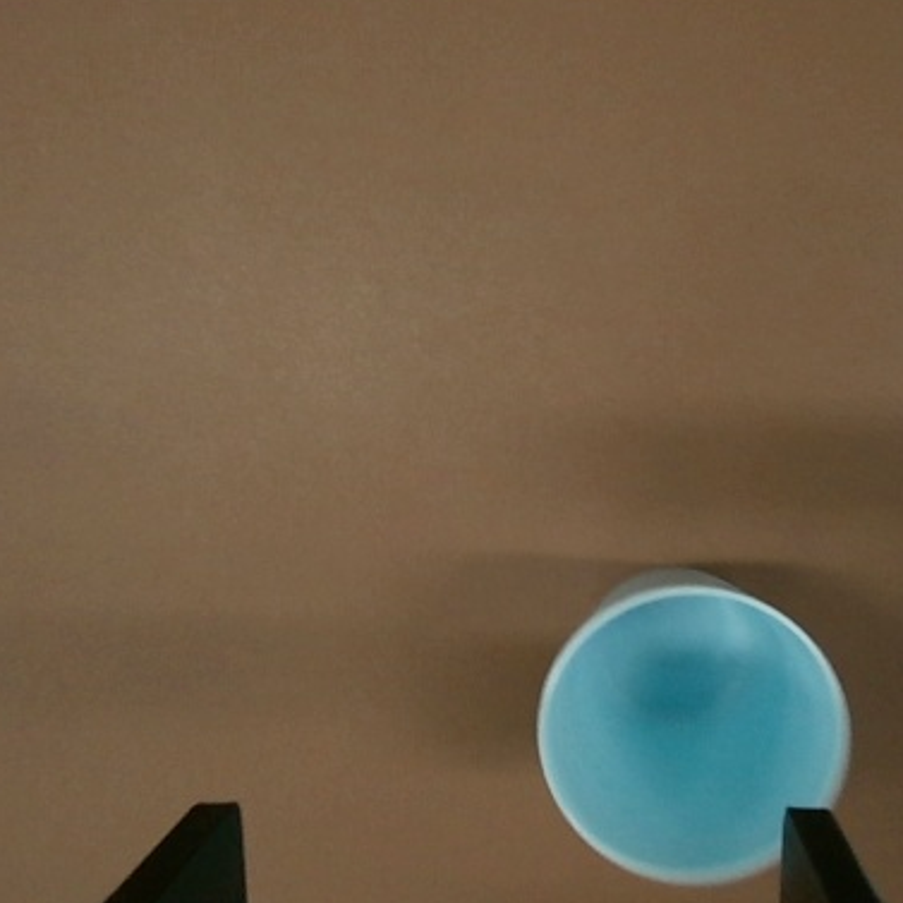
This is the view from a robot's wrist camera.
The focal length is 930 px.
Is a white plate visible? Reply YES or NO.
NO.
